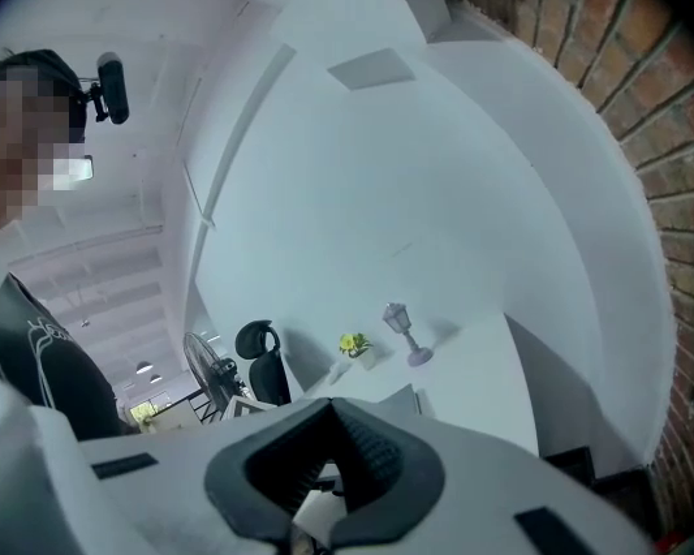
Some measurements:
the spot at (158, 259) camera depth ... 107.1 inches
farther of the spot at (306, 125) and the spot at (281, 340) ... the spot at (281, 340)
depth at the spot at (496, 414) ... 8.0 inches
